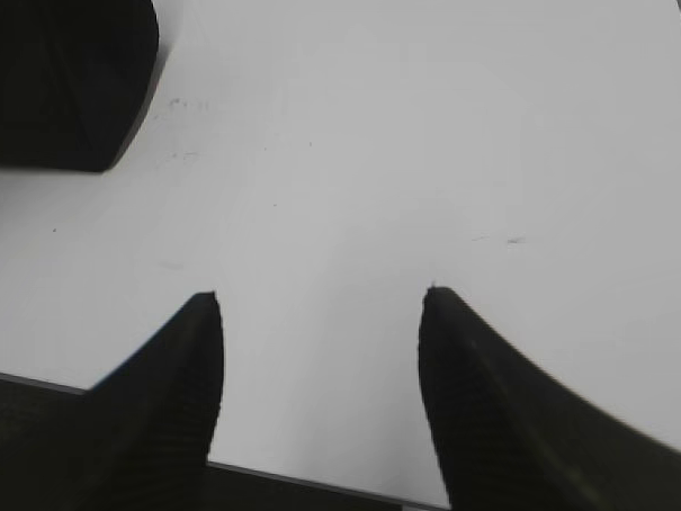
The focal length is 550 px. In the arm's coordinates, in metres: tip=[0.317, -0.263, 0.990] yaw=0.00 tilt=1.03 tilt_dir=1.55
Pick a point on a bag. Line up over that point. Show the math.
Bag: pixel (52, 65)
Going straight down, the gripper lands at: (305, 494)
Offset right in the image ≈ -0.143 m
Offset up in the image ≈ 0.199 m
Image right, in the arm's axes = (cos(yaw), sin(yaw)) = (cos(0.00), sin(0.00)) = (1.000, 0.000)
Image up, in the arm's axes = (-sin(yaw), cos(yaw)) = (0.000, 1.000)
Move = offset right × image right + offset up × image up = -0.143 × (1.000, 0.000) + 0.199 × (0.000, 1.000) = (-0.143, 0.199) m
Target = tip + move = (0.317, -0.263) + (-0.143, 0.199) = (0.174, -0.064) m
Length of the move = √((-0.143)² + 0.199²) = 0.245 m
Lined up to begin with (within 0.02 m)? 0.245 ≥ 0.02, so no
